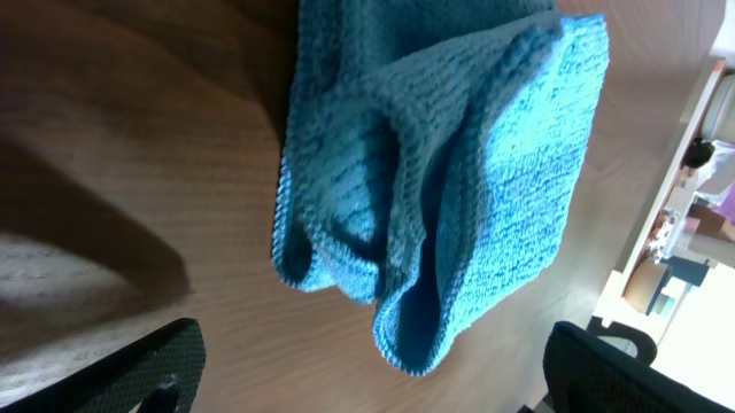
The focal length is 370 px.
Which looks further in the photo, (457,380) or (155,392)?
(457,380)

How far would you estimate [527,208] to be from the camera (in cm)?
12.5

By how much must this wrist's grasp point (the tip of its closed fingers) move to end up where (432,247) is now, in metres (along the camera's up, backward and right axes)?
(0.023, -0.004, 0.017)

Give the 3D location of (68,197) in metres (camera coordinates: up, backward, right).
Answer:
(0.002, -0.077, -0.063)

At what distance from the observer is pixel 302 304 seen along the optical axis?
0.466ft

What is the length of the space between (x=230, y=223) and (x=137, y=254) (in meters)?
0.024

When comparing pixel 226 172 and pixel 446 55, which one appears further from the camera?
pixel 226 172

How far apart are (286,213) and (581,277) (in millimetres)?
590

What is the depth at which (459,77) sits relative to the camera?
0.240 ft

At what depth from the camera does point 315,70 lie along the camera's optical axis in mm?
93

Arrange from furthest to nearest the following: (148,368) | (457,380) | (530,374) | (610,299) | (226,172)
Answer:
1. (610,299)
2. (530,374)
3. (457,380)
4. (226,172)
5. (148,368)

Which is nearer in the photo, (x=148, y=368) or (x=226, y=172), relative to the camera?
(x=148, y=368)

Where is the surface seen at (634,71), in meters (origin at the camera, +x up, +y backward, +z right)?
(0.135, -0.366, 0.262)

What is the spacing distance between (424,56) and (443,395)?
298 mm

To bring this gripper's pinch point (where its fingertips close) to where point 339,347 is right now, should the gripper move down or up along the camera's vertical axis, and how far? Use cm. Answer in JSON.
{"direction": "down", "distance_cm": 3.0}

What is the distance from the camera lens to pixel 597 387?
73mm

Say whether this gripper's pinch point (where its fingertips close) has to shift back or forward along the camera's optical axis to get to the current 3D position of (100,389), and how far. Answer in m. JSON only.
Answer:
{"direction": "back", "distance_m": 0.033}

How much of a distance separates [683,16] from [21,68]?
60.5 cm

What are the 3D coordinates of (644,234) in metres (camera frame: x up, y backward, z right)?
(-0.078, -1.056, 0.785)

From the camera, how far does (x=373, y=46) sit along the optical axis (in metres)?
0.090

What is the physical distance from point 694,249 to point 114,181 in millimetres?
1965

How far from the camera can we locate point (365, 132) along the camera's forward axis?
0.079m

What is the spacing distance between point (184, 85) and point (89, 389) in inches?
2.49

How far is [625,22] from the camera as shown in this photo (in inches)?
11.53

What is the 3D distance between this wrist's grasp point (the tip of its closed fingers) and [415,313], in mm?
24

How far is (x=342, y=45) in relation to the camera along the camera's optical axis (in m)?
0.087

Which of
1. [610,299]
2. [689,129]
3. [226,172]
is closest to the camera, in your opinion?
[226,172]
